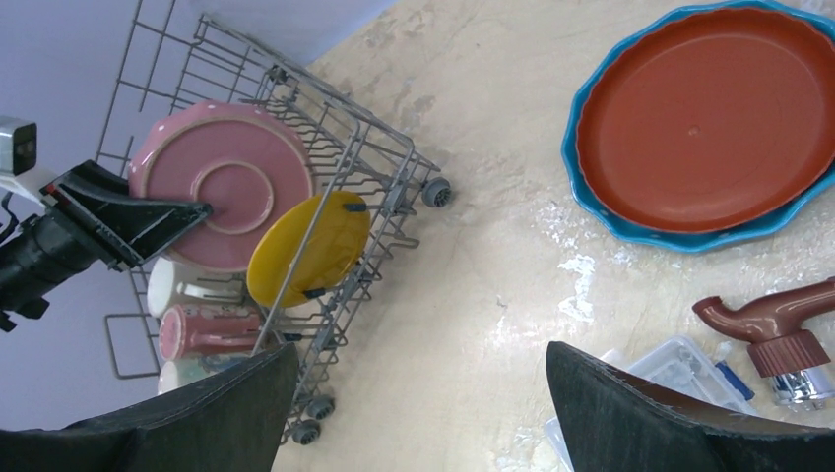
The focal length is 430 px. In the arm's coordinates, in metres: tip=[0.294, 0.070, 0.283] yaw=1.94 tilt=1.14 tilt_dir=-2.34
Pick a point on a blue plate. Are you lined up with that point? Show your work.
Blue plate: pixel (688, 243)
Where the gripper would land if lowered straight down: (641, 343)
Offset right in the image ≈ 0.048 m
Offset up in the image ≈ 0.071 m
Image right, in the arm's axes = (cos(yaw), sin(yaw)) = (cos(1.94), sin(1.94)) = (-0.361, 0.933)
Image up, in the arm's axes = (-sin(yaw), cos(yaw)) = (-0.933, -0.361)
Move = offset right × image right + offset up × image up = 0.048 × (-0.361, 0.933) + 0.071 × (-0.933, -0.361) = (-0.084, 0.019) m
Target = tip + move = (0.294, 0.070) + (-0.084, 0.019) = (0.210, 0.089) m
Distance to move = √((-0.084)² + 0.019²) = 0.086 m
Lined up (within 0.02 m)? 0.086 ≥ 0.02, so no
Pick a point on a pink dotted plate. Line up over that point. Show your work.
Pink dotted plate: pixel (222, 156)
Where the gripper would land if lowered straight down: (641, 343)
Offset right in the image ≈ -0.320 m
Offset up in the image ≈ 0.188 m
Image right, in the arm's axes = (cos(yaw), sin(yaw)) = (cos(1.94), sin(1.94)) = (-0.361, 0.933)
Image up, in the arm's axes = (-sin(yaw), cos(yaw)) = (-0.933, -0.361)
Move = offset right × image right + offset up × image up = -0.320 × (-0.361, 0.933) + 0.188 × (-0.933, -0.361) = (-0.060, -0.366) m
Target = tip + move = (0.294, 0.070) + (-0.060, -0.366) = (0.234, -0.296) m
Distance to move = √((-0.060)² + (-0.366)²) = 0.371 m
Already lined up (within 0.02 m)? 0.371 ≥ 0.02, so no
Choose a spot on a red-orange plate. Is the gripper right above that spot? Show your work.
Red-orange plate: pixel (705, 127)
Where the gripper would land if lowered straight down: (641, 343)
Offset right in the image ≈ 0.070 m
Offset up in the image ≈ 0.163 m
Image right, in the arm's axes = (cos(yaw), sin(yaw)) = (cos(1.94), sin(1.94)) = (-0.361, 0.933)
Image up, in the arm's axes = (-sin(yaw), cos(yaw)) = (-0.933, -0.361)
Move = offset right × image right + offset up × image up = 0.070 × (-0.361, 0.933) + 0.163 × (-0.933, -0.361) = (-0.177, 0.006) m
Target = tip + move = (0.294, 0.070) + (-0.177, 0.006) = (0.117, 0.076) m
Distance to move = √((-0.177)² + 0.006²) = 0.177 m
Lined up (within 0.02 m)? 0.177 ≥ 0.02, so no
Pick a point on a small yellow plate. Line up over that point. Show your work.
Small yellow plate: pixel (338, 240)
Where the gripper would land if lowered straight down: (641, 343)
Offset right in the image ≈ -0.245 m
Offset up in the image ≈ 0.104 m
Image right, in the arm's axes = (cos(yaw), sin(yaw)) = (cos(1.94), sin(1.94)) = (-0.361, 0.933)
Image up, in the arm's axes = (-sin(yaw), cos(yaw)) = (-0.933, -0.361)
Move = offset right × image right + offset up × image up = -0.245 × (-0.361, 0.933) + 0.104 × (-0.933, -0.361) = (-0.009, -0.266) m
Target = tip + move = (0.294, 0.070) + (-0.009, -0.266) = (0.285, -0.196) m
Distance to move = √((-0.009)² + (-0.266)²) = 0.266 m
Already lined up (within 0.02 m)? 0.266 ≥ 0.02, so no
